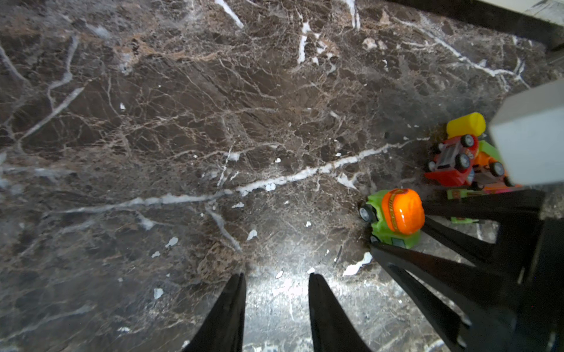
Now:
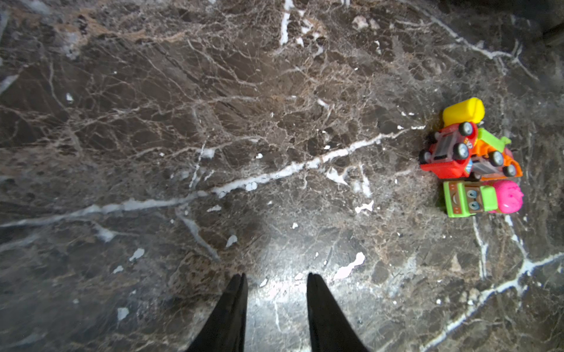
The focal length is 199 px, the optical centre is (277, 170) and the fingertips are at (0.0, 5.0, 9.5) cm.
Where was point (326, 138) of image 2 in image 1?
[338, 146]
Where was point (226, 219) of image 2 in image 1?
[248, 215]
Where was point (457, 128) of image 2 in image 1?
[460, 140]
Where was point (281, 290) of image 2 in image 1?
[295, 282]
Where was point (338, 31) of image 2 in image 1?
[349, 51]
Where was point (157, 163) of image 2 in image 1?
[191, 164]
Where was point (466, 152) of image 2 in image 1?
[467, 162]
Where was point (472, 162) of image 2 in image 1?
[474, 172]
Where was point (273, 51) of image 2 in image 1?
[291, 68]
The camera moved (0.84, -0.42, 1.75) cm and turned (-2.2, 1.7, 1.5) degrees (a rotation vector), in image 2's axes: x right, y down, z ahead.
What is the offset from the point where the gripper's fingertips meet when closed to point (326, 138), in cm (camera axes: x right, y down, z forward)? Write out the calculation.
Same point in image 1: (338, 146)
Lens distortion: small
With the camera's turn undone = (338, 146) rotated by (2.2, -1.7, -1.5) degrees = (331, 137)
Parallax in x = 331 - 326 = 5 px, too small to triangulate
Depth ≈ 15.8 cm
Right of the camera = (x - centre x) · depth / focal length = (326 - 277) · 15.8 / 199 = 3.9 cm
Down from the camera = (y - centre y) · depth / focal length = (138 - 170) · 15.8 / 199 = -2.5 cm
From the fingertips = (right, down, depth) - fingertips = (3.9, -2.5, 15.8) - (0.0, 5.0, 9.5) = (3.9, -7.5, 6.3) cm
If I closed now, would that point be between the fingertips? no
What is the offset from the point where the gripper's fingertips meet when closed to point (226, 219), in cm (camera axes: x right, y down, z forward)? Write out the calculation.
Same point in image 1: (248, 215)
Lens distortion: small
With the camera's turn undone = (248, 215) rotated by (2.2, -1.7, -1.5) degrees = (243, 208)
Parallax in x = 243 - 226 = 17 px
Pixels from centre = 243 - 277 = -34 px
Depth = (focal length · move right - pixels from centre · move ahead) / parallax = (199 · 0.84 - (-34) · 1.75) / 17 = (167.16 - (-59.5)) / 17 = 226.66 / 17 = 13.3 cm
Right of the camera ≈ -3.4 cm
Down from the camera ≈ 3.1 cm
From the fingertips = (right, down, depth) - fingertips = (-3.4, 3.1, 13.3) - (0.0, 5.0, 9.5) = (-3.4, -1.9, 3.8) cm
If I closed now, would that point be between the fingertips? no
